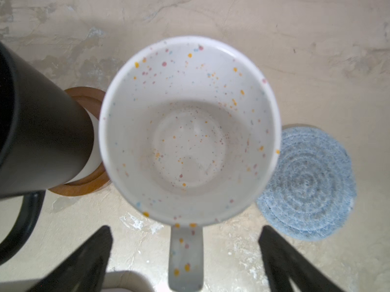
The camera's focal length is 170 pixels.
Checking: how far is the brown coaster located at column 84, row 183 from my camera right now? No need to be exact. Don't use digits.

seventeen centimetres

Ignoring left-right and up-down, how far ahead of the fingers along the gripper's axis is the speckled white cup located at column 190, row 131? No need to be exact. Don't use digits.

ten centimetres

how do i move the hand so it points straight at the speckled white cup located at column 190, row 131, left/right and up/down
No need to be exact. Don't use digits.

right one centimetre and up two centimetres

How far is the brown coaster located at column 84, row 183 displaced sideways from the gripper fingers? No need to be exact. Don't use digits.

left ten centimetres

I'd like the distance from the camera to the grey-blue crochet coaster located at column 309, row 182. No need to be exact. Don't use digits.

seventeen centimetres

The grey-blue crochet coaster located at column 309, row 182: left or right of the hand?

right

